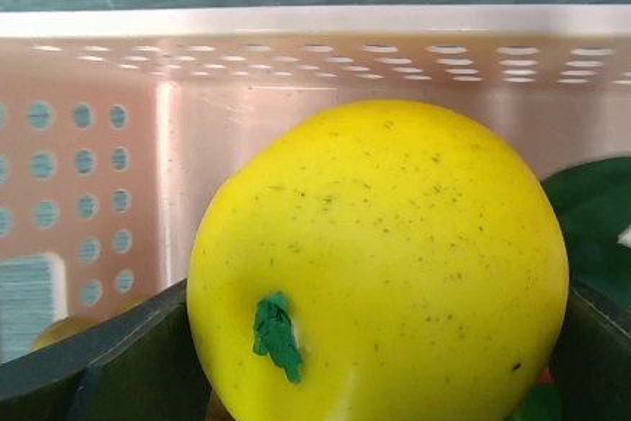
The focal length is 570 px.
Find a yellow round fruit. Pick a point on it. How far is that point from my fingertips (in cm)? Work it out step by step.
Where the fingertips would meet: at (381, 282), depth ≈ 14.9 cm
Yellow round fruit: at (389, 235), depth ≈ 9.5 cm
Forward = object depth − fingertip depth = 9.5 − 14.9 = -5.4 cm
Right of the fingertips ≈ 0.2 cm
Down from the fingertips ≈ -1.4 cm
Total distance = √(forward² + right² + down²) = √((-5.4)² + 0.2² + (-1.4)²) = 5.6 cm
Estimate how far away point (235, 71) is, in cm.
17.8
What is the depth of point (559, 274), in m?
0.111
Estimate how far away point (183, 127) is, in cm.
21.1
